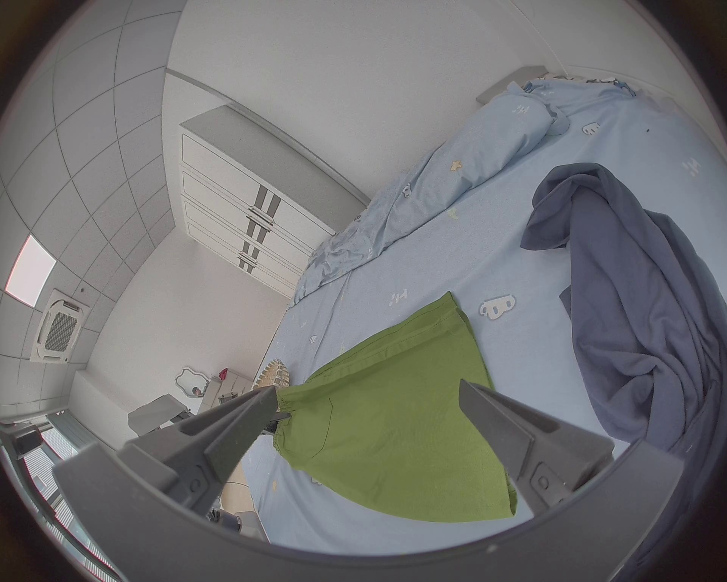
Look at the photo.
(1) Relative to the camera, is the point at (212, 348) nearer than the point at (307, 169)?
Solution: No.
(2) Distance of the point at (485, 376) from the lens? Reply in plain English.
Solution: The point at (485, 376) lies at roughly 0.2 m from the camera.
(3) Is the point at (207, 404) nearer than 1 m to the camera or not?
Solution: No.
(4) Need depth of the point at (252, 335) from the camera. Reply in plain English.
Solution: In camera coordinates, the point at (252, 335) has a depth of 3.1 m.
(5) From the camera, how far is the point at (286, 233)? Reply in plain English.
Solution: Measured from the camera, the point at (286, 233) is 1.6 m away.
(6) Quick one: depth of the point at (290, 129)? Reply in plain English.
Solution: The depth of the point at (290, 129) is 1.2 m.
